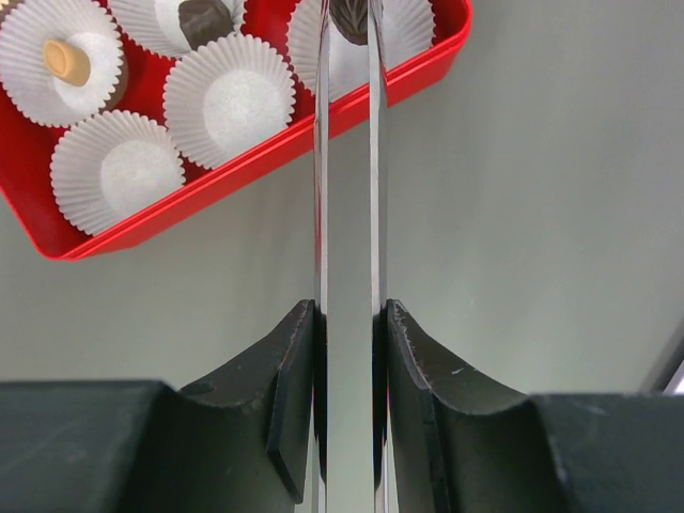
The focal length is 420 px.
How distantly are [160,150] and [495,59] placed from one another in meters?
0.21

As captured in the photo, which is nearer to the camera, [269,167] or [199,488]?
[199,488]

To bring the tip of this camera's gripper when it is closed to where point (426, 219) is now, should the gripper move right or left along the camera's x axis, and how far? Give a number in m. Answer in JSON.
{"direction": "right", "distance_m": 0.049}

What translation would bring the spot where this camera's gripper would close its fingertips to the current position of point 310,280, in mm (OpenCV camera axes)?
(-25, -4, 123)

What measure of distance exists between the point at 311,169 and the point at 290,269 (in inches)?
2.59

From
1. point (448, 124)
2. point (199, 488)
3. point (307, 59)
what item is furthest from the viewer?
point (448, 124)

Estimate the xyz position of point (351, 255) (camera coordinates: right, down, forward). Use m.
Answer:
(0.002, -0.001, 0.268)

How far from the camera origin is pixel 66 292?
28.8cm

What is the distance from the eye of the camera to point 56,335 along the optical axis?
29.3cm

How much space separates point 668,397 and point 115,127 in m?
0.28

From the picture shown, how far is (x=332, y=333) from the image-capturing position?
0.908ft

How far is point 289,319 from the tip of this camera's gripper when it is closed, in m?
0.03

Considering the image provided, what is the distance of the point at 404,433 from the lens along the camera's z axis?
0.09 m

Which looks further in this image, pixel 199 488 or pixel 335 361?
pixel 335 361

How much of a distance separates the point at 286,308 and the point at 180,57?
0.16 metres

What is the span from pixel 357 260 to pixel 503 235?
9.3 centimetres

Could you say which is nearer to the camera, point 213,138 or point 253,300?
point 213,138

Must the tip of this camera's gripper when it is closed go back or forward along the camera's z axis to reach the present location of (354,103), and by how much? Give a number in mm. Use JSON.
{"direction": "forward", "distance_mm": 52}

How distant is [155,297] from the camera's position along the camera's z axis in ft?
0.93

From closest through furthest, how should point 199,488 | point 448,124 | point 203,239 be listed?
1. point 199,488
2. point 448,124
3. point 203,239

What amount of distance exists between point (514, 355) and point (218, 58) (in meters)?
0.26

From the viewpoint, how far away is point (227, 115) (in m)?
0.26

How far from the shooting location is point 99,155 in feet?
0.84

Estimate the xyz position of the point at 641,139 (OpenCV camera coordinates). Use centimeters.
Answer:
(17.4, -7.0, 24.4)

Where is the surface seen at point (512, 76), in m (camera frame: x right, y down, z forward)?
(0.098, -0.107, 0.245)

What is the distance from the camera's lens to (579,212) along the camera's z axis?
253mm

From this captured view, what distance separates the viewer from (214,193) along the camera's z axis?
241 mm
